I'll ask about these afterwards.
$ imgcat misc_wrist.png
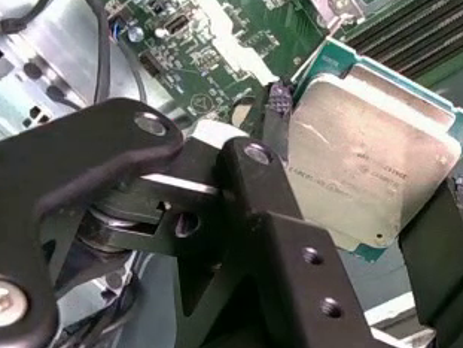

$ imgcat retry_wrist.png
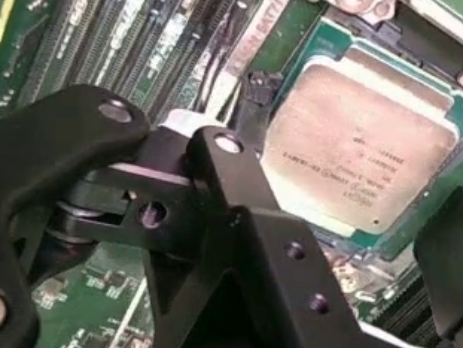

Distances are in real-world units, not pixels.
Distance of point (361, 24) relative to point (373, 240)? About 61 millimetres.
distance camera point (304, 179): About 149 millimetres.
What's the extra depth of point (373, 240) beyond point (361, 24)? About 30 millimetres.
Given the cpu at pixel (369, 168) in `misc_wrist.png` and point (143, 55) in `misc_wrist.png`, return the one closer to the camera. The cpu at pixel (369, 168) in `misc_wrist.png`.
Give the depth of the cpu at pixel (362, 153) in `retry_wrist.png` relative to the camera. About 142 millimetres.
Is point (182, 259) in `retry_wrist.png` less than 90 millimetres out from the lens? No.
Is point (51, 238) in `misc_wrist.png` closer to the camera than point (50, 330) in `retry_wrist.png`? Yes.
